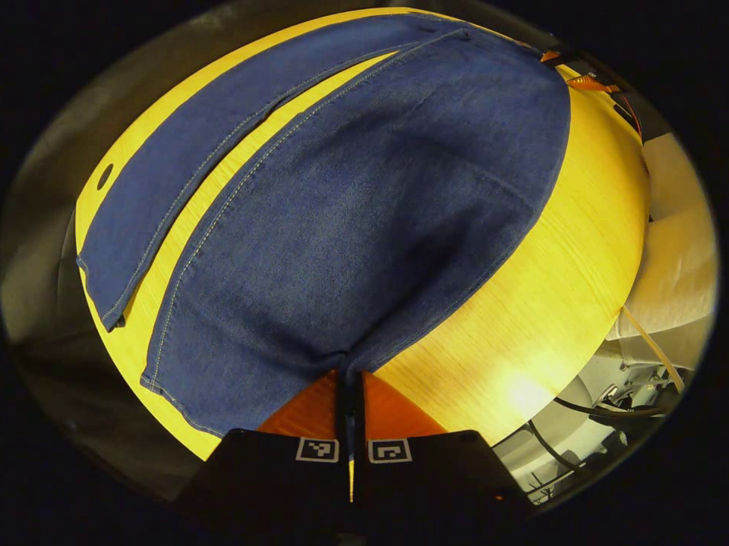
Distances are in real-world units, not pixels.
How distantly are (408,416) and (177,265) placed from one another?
0.182 m

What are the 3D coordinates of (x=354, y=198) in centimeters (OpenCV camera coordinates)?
(-0.5, -4.4, 12.0)

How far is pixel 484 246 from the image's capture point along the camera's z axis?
11.1 centimetres

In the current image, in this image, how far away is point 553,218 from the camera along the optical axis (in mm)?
107

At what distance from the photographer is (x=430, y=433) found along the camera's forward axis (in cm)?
6.7

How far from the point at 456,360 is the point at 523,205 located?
102 mm

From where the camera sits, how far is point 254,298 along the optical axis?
0.407 ft

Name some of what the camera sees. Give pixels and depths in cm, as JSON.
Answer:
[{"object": "yellow wooden table", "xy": [537, 287], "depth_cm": 10.8}]

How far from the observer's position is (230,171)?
14.1 cm

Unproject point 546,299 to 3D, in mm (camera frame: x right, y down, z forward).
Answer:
(101, 16, 107)

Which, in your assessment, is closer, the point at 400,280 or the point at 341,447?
the point at 341,447

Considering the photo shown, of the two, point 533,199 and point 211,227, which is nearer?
point 533,199

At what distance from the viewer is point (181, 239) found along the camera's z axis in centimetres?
14.5

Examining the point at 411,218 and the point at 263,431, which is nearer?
the point at 263,431

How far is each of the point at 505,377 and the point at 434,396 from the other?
0.138 ft

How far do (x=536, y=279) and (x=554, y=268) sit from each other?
0.053 feet

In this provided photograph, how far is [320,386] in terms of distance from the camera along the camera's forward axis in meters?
0.102

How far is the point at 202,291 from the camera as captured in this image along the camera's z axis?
0.132 meters
